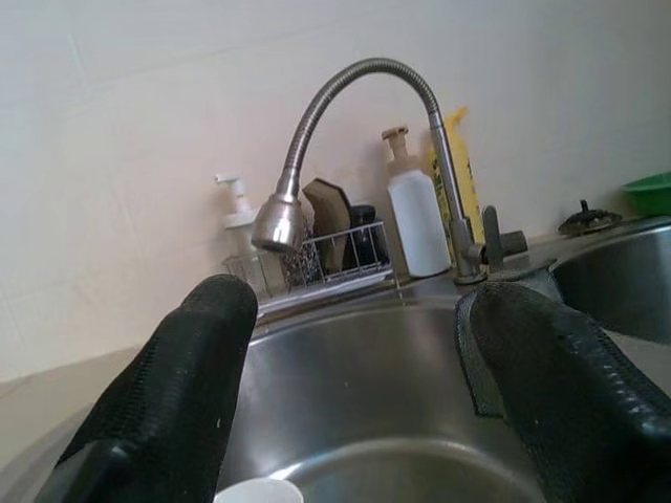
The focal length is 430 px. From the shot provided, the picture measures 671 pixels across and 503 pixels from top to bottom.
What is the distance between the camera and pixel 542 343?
7.5cm

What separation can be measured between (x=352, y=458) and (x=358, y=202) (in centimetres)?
30.3

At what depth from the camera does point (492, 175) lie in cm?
57.0

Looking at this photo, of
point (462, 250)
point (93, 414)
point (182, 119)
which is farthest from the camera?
point (182, 119)

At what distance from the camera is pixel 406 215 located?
1.678 feet

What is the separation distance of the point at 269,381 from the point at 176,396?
41.4 centimetres

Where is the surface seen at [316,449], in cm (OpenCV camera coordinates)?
(-2.4, 21.1, 45.4)

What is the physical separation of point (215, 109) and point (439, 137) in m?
0.284

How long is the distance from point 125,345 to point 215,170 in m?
0.256

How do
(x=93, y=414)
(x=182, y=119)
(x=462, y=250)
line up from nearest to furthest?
1. (x=93, y=414)
2. (x=462, y=250)
3. (x=182, y=119)

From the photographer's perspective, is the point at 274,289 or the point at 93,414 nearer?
the point at 93,414

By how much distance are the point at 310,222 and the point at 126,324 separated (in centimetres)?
27.5

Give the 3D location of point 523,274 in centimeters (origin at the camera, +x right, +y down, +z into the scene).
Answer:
(18.3, 2.3, 42.1)

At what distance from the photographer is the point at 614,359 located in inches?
2.51

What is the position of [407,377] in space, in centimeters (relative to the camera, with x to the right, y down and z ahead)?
(7.3, 13.4, 45.0)

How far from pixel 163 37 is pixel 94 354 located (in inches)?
16.28

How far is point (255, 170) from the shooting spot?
1.791 ft

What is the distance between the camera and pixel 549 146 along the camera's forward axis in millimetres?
578

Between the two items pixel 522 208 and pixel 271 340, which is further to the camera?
pixel 522 208

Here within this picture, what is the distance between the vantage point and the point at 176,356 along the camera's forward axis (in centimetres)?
6.5

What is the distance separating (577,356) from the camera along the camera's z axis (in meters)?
0.067

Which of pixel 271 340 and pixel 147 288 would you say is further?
pixel 147 288

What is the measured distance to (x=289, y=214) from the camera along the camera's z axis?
0.316 meters
